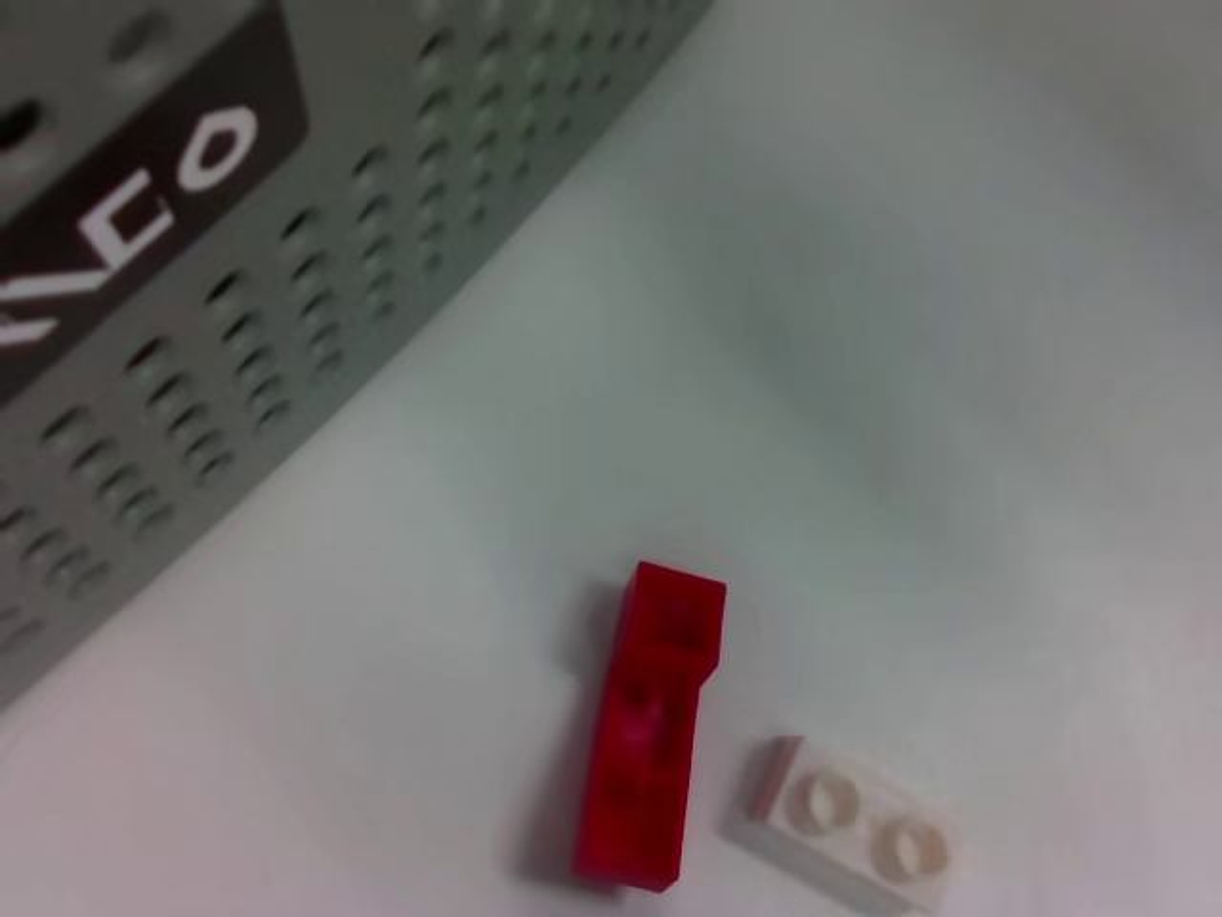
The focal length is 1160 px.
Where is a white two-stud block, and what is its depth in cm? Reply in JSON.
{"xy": [821, 801], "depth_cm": 18.5}
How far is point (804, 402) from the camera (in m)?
0.21
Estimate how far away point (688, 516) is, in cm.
20.4
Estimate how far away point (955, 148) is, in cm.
23.4
